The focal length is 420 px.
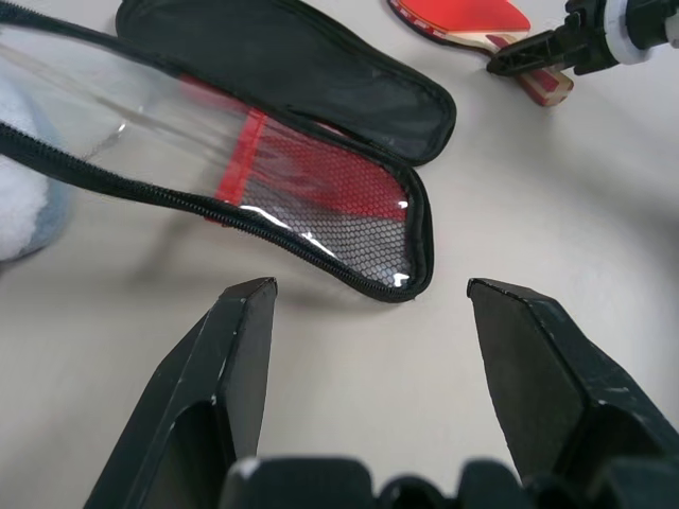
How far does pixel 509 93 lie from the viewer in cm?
33.9

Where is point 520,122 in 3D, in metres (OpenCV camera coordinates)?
(0.141, -0.104, 0.323)

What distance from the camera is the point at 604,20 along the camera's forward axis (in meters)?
0.28

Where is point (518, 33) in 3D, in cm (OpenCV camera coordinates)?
(15.9, -19.7, 36.7)

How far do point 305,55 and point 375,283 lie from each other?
185 mm

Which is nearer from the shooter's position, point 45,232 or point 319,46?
point 45,232

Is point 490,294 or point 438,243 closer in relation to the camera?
point 490,294

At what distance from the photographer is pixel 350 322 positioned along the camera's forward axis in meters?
0.19

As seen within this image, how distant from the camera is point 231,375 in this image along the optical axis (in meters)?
0.06

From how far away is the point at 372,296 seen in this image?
0.628 feet

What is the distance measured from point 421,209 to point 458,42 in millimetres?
206

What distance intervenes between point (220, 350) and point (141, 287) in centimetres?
12.0

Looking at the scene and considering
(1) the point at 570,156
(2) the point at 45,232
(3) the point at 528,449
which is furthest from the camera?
(1) the point at 570,156

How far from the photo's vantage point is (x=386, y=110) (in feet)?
0.92

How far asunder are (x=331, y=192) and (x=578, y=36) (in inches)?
8.86

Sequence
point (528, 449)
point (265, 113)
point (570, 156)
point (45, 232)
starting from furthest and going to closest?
point (570, 156), point (265, 113), point (45, 232), point (528, 449)

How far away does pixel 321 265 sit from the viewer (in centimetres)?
18.4

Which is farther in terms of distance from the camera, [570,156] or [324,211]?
[570,156]

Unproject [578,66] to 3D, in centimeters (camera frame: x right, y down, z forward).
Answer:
(17.9, -14.2, 30.9)

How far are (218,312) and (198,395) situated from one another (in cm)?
1.7

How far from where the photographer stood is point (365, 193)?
0.725 ft

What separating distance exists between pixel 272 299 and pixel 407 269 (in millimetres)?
120

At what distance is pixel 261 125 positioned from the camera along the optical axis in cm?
21.6
